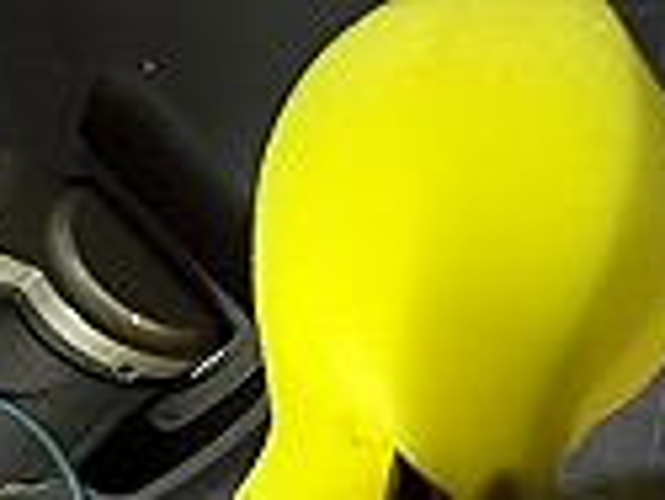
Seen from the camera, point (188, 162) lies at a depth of 27.7 cm.
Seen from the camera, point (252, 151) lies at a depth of 26.9 cm.
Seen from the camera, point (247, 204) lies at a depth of 28.1 cm.
